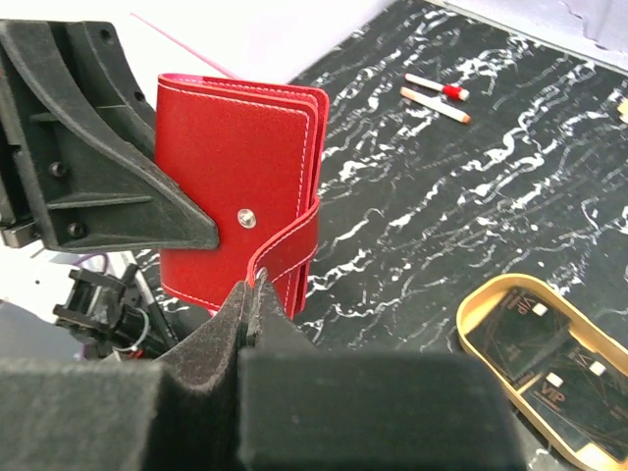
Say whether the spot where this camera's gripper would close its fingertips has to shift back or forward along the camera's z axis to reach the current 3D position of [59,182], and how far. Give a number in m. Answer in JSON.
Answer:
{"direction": "forward", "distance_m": 0.036}

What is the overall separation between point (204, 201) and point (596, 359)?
0.430 m

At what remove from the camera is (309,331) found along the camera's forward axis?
538mm

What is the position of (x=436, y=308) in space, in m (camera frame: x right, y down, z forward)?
(0.141, 0.086, 0.510)

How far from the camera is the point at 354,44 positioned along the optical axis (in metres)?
0.806

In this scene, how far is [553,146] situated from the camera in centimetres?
57.8

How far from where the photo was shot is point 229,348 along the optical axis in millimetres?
83

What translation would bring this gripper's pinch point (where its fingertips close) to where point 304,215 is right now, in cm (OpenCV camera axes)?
(1.8, -2.7, 1.5)

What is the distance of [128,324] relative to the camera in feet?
1.821

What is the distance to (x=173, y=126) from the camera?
170mm

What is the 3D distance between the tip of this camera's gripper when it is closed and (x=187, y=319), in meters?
0.490

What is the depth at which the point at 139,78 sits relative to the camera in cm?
61.2

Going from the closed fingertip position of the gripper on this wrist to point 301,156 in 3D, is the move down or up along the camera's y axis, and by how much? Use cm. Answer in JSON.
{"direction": "up", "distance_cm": 4.8}

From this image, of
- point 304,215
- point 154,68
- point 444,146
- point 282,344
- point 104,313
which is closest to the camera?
point 282,344

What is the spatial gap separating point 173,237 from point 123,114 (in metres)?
0.066

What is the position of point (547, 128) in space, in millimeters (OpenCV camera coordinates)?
(309, -143, 596)

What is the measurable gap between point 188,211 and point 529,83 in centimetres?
62.5

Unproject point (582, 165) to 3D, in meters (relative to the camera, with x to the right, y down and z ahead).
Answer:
(0.329, -0.086, 0.554)

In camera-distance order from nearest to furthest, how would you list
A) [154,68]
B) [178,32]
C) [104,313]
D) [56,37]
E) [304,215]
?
[304,215], [56,37], [104,313], [154,68], [178,32]

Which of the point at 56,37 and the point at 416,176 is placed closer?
the point at 56,37

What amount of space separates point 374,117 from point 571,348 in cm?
42.5

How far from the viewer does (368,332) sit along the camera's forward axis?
517 mm

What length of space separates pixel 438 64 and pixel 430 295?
408mm

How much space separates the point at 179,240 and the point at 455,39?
0.706m

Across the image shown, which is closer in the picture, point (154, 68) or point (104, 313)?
point (104, 313)

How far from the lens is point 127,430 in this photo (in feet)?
0.099

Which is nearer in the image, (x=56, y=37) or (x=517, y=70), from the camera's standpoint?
(x=56, y=37)
